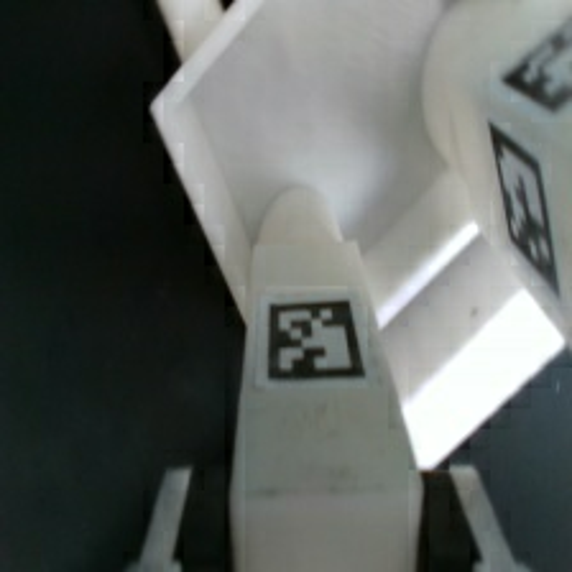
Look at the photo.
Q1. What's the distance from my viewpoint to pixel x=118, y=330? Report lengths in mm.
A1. 157 mm

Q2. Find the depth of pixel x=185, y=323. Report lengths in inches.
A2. 6.2 in

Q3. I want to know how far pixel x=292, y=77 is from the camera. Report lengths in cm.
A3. 13.8 cm

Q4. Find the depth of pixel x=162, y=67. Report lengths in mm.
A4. 136 mm

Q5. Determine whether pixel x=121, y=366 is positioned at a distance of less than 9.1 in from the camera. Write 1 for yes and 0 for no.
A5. 1

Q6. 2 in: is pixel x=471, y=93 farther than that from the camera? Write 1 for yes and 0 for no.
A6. 1

